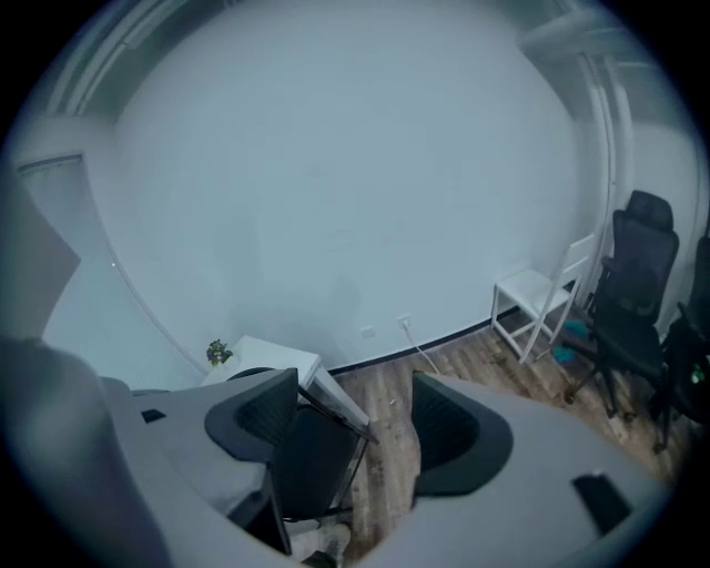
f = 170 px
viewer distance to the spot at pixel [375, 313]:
103 centimeters
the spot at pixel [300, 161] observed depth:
60 centimeters
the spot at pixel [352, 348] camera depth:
117 centimeters
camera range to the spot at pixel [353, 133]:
55 centimeters
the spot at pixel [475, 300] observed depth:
104 centimeters
